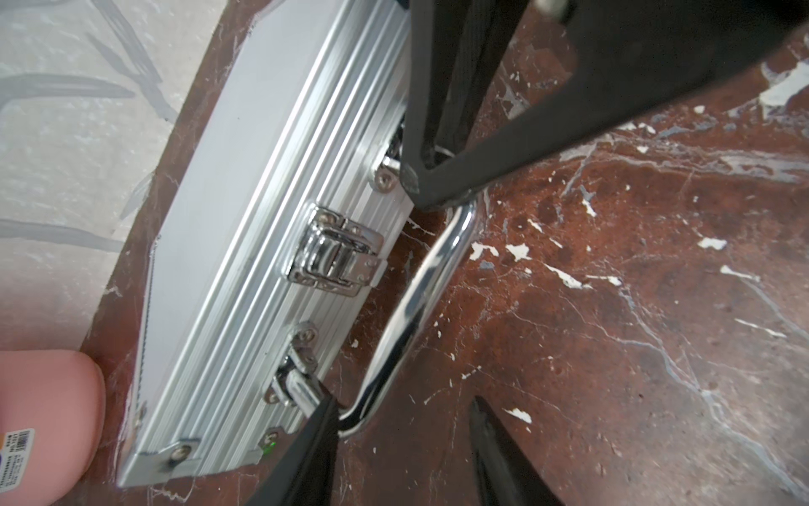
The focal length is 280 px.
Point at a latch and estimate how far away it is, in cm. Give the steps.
Pixel: (338, 264)
Endpoints: (300, 241), (381, 273)
Size in pixels = √((381 − 300)² + (273 − 241)²) = 87 px
Actual size ≈ 3.8 cm
Distance = focal length × actual size ÷ size in pixels = 280 × 3.8 ÷ 87 = 12.2 cm
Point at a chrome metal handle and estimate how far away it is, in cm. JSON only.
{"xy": [431, 280], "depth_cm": 8.7}
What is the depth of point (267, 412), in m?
0.135
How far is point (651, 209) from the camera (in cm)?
14.1
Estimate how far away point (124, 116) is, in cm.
38.7
